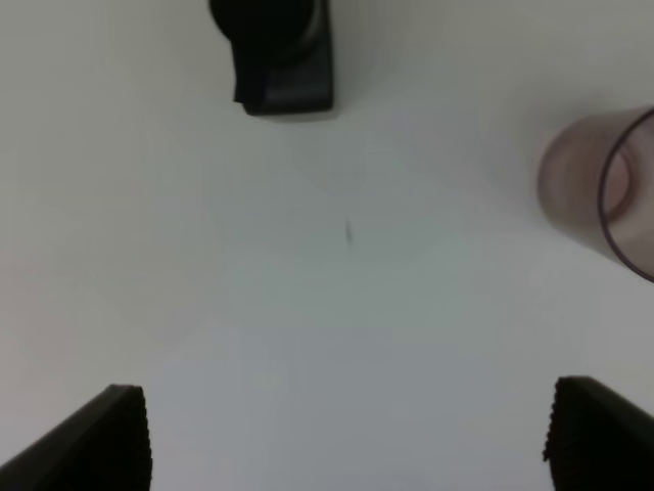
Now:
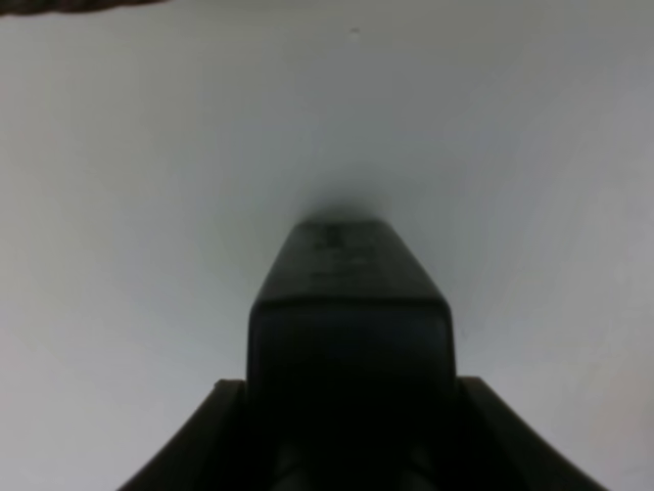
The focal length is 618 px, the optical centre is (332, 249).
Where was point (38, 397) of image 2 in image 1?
[118, 117]
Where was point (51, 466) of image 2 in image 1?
[125, 168]
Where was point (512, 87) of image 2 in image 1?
out of view
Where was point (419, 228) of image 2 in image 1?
out of view
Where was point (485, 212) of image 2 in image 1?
out of view
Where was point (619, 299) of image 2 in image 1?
[504, 49]
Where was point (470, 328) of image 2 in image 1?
[404, 71]
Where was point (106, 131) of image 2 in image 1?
out of view
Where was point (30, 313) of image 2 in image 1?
[113, 58]
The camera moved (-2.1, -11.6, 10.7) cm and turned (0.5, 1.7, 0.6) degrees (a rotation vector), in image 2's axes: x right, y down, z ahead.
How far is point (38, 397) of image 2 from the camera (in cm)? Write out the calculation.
In image 1: (118, 117)
Lens distortion: small
Corrected for the turn = (118, 117) rotated by (-0.5, -1.7, -0.6) degrees = (96, 124)
Parallax in y = 124 - 397 = -273 px
Pixels from centre = 124 - 249 = -125 px
Depth = (focal length * move down - pixels from centre * move ahead) / parallax = (618 * (-11.6) - (-125) * 10.7) / (-273) = (-7168.8 - (-1337.5)) / (-273) = -5831.3 / (-273) = 21.4 cm
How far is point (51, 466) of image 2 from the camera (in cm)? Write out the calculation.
In image 1: (125, 168)
Lens distortion: small
Corrected for the turn = (125, 168) rotated by (-0.5, -1.7, -0.6) degrees = (104, 175)
Parallax in y = 175 - 466 = -291 px
Pixels from centre = 175 - 249 = -74 px
Depth = (focal length * move down - pixels from centre * move ahead) / parallax = (618 * (-11.6) - (-74) * 10.7) / (-291) = (-7168.8 - (-791.8)) / (-291) = -6377 / (-291) = 21.9 cm
